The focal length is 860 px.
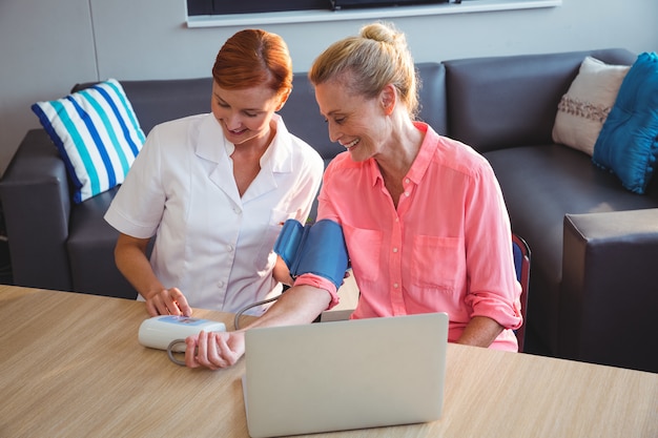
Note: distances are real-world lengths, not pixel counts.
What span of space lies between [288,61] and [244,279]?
51 centimetres

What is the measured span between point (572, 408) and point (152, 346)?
676 millimetres

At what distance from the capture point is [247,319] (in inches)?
59.6

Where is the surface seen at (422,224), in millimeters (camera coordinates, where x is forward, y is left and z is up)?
(1717, -187, -11)

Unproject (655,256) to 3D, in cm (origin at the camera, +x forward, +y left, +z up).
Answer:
(218, -83, -10)

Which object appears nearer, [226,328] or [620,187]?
[226,328]

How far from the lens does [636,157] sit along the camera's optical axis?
2.84 meters

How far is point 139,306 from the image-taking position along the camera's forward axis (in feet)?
5.20

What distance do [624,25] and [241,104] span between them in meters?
2.54

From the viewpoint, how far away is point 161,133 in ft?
6.17

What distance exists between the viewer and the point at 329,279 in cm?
162

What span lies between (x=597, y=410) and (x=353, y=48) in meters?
0.82

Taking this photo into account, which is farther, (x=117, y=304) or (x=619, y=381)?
(x=117, y=304)

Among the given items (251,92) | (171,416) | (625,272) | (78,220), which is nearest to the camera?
(171,416)

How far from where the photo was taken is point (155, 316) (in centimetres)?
152

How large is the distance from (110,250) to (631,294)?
1.59 meters

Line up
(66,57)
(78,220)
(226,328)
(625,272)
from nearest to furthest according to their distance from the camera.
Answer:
(226,328)
(625,272)
(78,220)
(66,57)

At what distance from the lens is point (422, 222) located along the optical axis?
1.72 metres

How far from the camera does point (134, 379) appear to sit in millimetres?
1348

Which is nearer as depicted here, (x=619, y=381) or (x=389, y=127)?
(x=619, y=381)

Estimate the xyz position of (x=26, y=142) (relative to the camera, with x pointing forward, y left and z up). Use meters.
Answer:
(3.12, 1.10, 0.28)

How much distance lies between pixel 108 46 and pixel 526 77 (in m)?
1.73

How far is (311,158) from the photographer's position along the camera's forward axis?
1.96 meters
